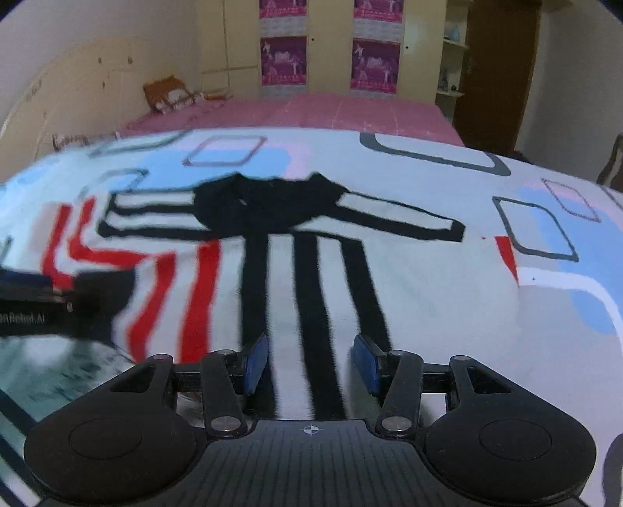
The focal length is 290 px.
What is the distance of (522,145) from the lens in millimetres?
2369

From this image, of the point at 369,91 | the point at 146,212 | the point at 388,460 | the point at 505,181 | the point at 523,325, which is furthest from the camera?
the point at 369,91

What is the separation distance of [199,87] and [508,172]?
8.452 feet

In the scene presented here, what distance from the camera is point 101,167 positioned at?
390 millimetres

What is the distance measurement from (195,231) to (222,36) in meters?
2.52

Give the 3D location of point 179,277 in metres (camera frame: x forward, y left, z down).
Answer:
(0.195, 0.095, 0.005)

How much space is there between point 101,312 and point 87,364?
1.66 inches

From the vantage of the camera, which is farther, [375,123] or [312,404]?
[375,123]

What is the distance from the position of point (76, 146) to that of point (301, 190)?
1306 millimetres

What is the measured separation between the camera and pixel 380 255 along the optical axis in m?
0.22

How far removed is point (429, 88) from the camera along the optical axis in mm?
1924

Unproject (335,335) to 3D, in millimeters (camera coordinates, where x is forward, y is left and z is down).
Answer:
(167, -14, 39)

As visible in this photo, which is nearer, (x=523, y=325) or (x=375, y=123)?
(x=523, y=325)

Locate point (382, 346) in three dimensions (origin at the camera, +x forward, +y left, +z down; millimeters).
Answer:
(162, -42, 45)

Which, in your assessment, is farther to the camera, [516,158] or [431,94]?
[516,158]

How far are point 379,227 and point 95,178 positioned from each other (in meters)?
0.44

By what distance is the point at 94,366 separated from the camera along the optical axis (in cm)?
14.6

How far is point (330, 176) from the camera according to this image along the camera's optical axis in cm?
31.9

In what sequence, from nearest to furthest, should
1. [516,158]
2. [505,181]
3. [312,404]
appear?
[312,404] → [505,181] → [516,158]

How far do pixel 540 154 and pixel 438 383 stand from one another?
324.9cm

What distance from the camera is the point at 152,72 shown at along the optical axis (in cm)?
140.5

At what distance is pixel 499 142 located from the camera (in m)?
2.44

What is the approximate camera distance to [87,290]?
18.5 centimetres
